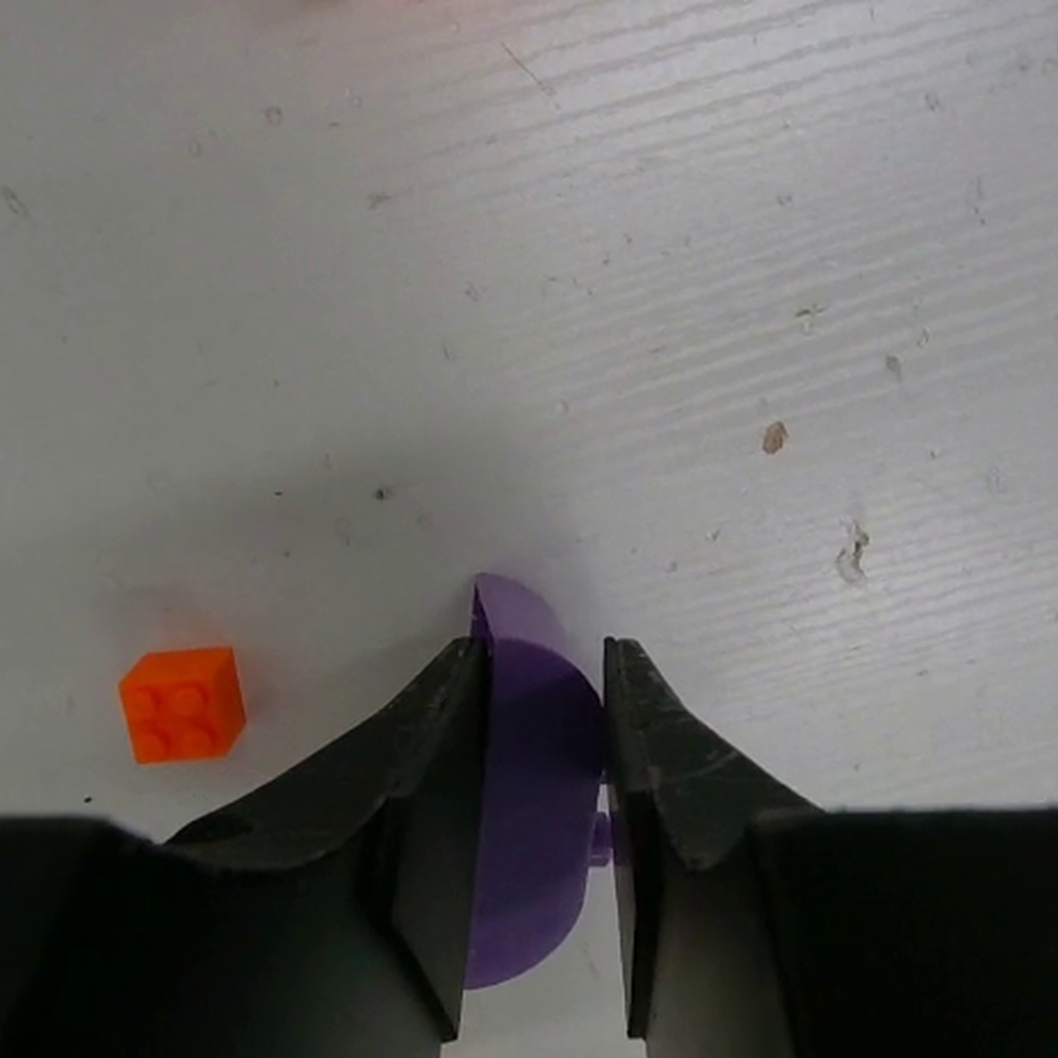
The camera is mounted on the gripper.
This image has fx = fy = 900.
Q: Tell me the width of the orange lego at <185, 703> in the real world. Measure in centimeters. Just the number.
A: 1.9
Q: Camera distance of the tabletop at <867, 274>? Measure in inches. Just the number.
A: 6.1
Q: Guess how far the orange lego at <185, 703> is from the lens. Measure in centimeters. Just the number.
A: 15.0
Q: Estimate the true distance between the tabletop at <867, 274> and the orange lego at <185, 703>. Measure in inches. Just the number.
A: 5.4
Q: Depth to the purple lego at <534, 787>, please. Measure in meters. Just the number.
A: 0.139
